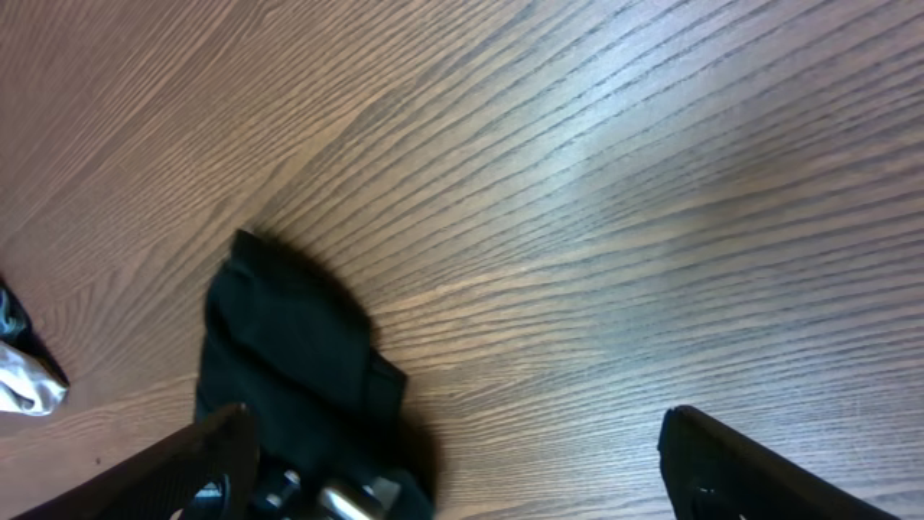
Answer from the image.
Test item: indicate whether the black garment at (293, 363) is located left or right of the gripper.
left
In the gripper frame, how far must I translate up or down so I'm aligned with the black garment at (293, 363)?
14.2 cm down
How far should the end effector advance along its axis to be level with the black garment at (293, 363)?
about 20.8 cm
